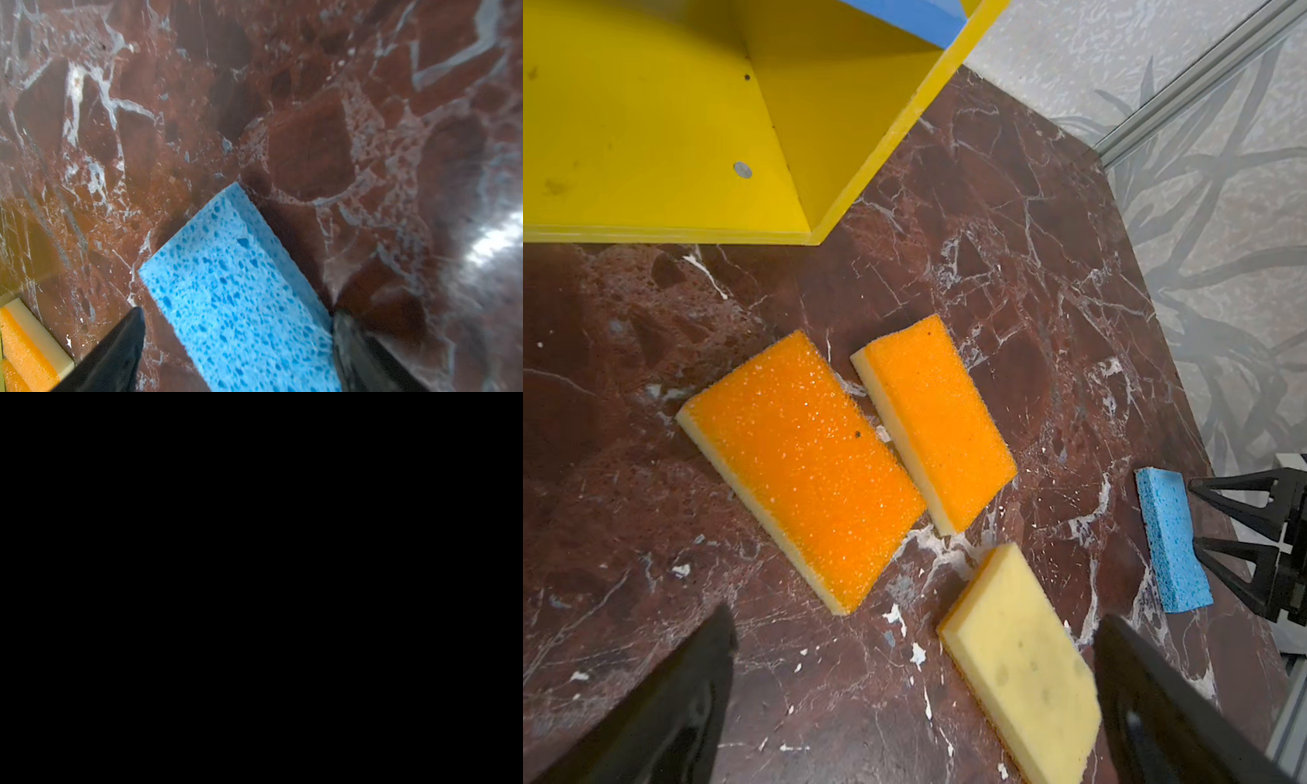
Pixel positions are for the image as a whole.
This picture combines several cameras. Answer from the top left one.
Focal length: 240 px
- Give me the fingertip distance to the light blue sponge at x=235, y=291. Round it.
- 1 centimeter.
